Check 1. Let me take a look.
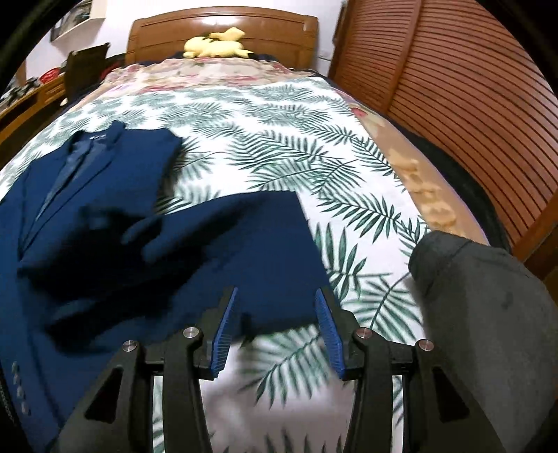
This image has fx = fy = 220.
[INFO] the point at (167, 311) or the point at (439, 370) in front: point at (439, 370)
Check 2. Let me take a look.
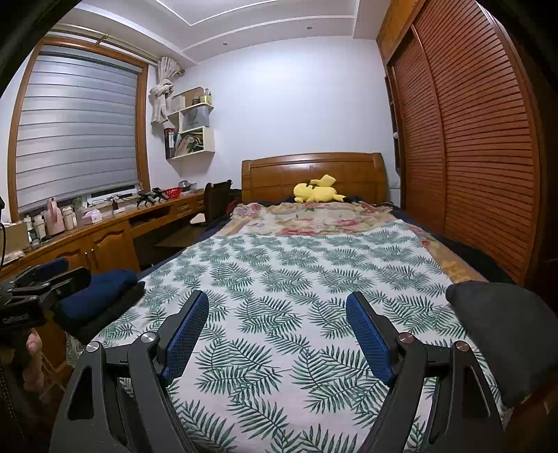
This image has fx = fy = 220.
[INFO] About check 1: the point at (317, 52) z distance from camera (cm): 115.9
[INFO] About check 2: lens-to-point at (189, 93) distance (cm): 182.0
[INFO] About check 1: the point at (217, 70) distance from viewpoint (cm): 83.0
